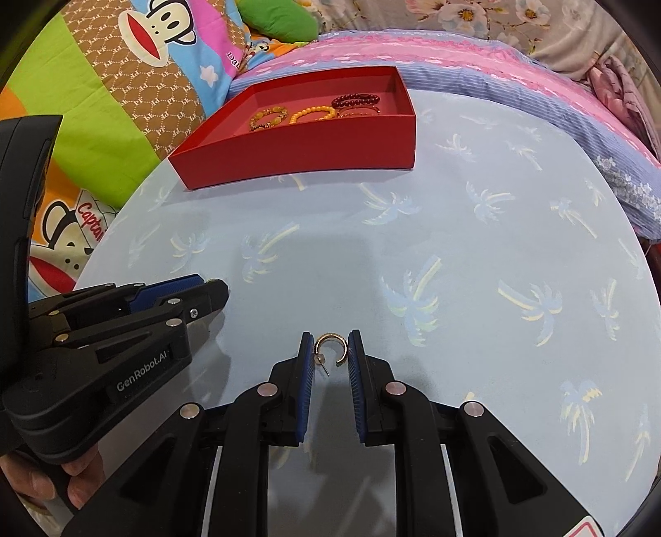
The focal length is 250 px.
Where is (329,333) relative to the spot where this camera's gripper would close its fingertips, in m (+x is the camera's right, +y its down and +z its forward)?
(-0.003, -0.007, 0.006)

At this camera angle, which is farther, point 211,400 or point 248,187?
point 248,187

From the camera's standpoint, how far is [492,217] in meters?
0.158

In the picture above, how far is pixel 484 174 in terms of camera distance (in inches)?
7.25

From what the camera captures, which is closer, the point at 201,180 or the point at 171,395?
the point at 171,395

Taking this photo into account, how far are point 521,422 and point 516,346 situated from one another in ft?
0.140

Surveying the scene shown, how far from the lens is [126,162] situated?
0.905 feet

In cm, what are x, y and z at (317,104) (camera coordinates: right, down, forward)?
(-2.1, -26.2, 32.2)

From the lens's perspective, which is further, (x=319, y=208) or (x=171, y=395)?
(x=319, y=208)

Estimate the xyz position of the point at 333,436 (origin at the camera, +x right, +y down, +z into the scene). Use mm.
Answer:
(1, 77, 107)

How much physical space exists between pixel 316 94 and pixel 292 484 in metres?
0.466

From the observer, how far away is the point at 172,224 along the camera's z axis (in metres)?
0.218

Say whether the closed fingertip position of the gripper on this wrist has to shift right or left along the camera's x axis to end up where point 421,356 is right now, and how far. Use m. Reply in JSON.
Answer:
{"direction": "right", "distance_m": 0.045}

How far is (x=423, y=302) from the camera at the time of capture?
13.6 centimetres

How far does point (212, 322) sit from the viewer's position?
5.98 inches

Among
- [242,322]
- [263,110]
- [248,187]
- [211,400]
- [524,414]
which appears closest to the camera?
[524,414]

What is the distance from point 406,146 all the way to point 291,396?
7.44 inches

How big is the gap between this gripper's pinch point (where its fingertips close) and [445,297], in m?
0.069

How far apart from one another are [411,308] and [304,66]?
1.739 feet

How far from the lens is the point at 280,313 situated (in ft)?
0.485

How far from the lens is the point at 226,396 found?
125 millimetres

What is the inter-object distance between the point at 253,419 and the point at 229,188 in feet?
0.733

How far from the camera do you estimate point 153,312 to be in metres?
0.090

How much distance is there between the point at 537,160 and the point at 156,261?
1.311 feet

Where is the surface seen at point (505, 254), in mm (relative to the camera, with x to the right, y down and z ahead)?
(115, -16, 141)

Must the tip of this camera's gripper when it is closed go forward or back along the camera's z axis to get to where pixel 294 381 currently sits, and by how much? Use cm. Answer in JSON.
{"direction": "back", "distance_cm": 4.4}

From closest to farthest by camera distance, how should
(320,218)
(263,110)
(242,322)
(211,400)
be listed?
(211,400)
(242,322)
(320,218)
(263,110)
